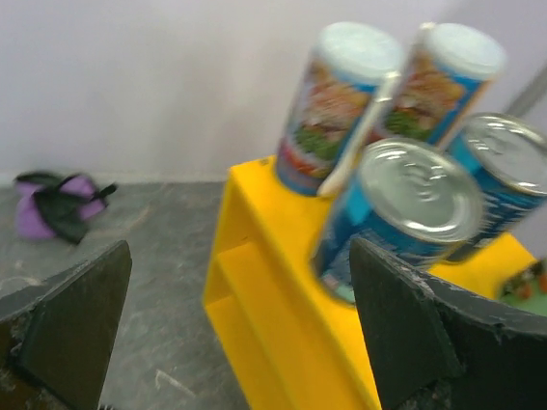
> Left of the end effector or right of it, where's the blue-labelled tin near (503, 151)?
Hmm, right.
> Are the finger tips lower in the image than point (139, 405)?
No.
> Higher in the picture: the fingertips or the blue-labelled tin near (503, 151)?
The blue-labelled tin near (503, 151) is higher in the picture.
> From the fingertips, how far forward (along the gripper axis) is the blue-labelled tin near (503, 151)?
131 mm forward.
